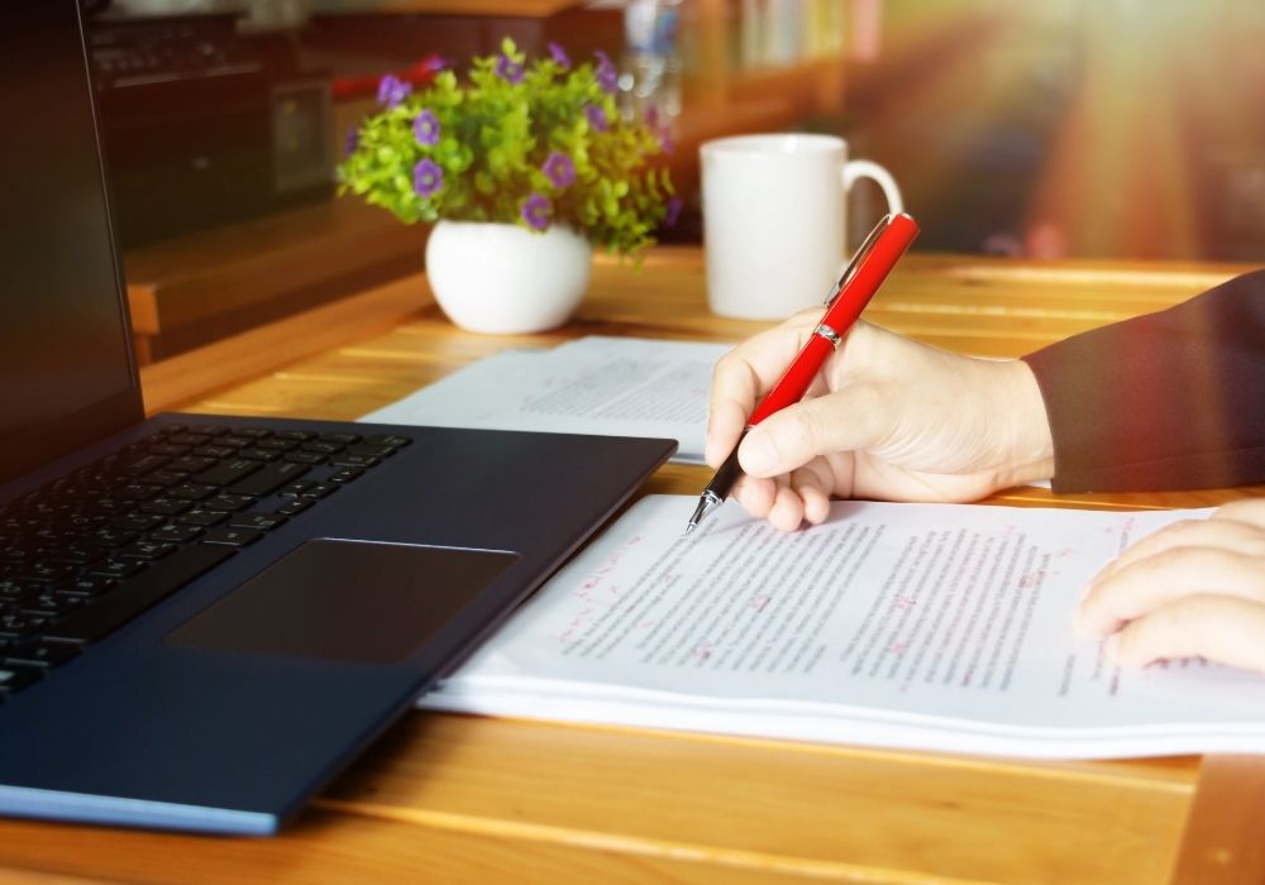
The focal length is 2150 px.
What's the camera's distance to the white ceramic flower pot?
about 119.1 centimeters
Distance from camera to the white ceramic mug near (x=777, y=220) minus distance to the point at (x=1147, y=357): what is it?
about 28.5 centimeters
i need the depth for the point at (x=774, y=252)
about 121.8 centimeters
Identify the one closer to the camera: the laptop key near (x=138, y=594) or the point at (x=587, y=138).
the laptop key near (x=138, y=594)
What depth does the camera see the point at (x=173, y=693) at?
about 70.0 centimeters
